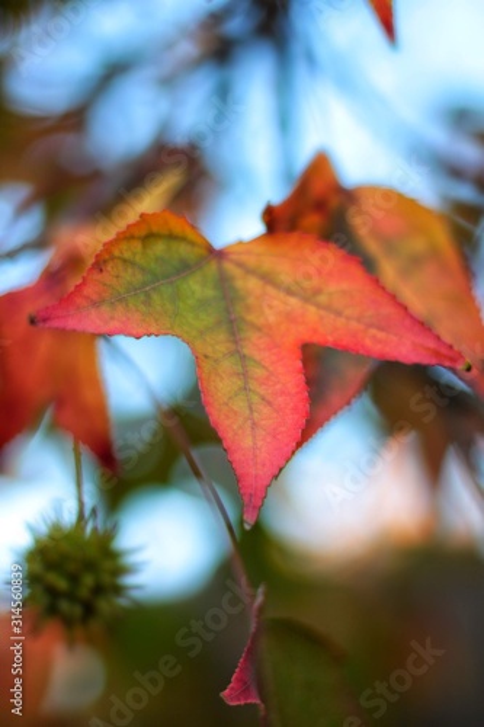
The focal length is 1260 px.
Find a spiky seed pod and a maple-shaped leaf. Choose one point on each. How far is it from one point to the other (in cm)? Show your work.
Spiky seed pod: at (76, 575), depth: about 37.7 cm
Maple-shaped leaf: at (246, 326), depth: about 30.2 cm
Gap in the image plane: about 8.8 cm
Depth gap = 37.7 - 30.2 = 7.5 cm
Total distance = sqrt(gap in the image plane^2 + depth gap^2) = sqrt(8.8^2 + 7.5^2) = 11.6 cm
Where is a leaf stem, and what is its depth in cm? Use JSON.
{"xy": [198, 473], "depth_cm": 32.2}
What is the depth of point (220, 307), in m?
0.30
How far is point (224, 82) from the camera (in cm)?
48.9
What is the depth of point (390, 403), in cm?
45.1
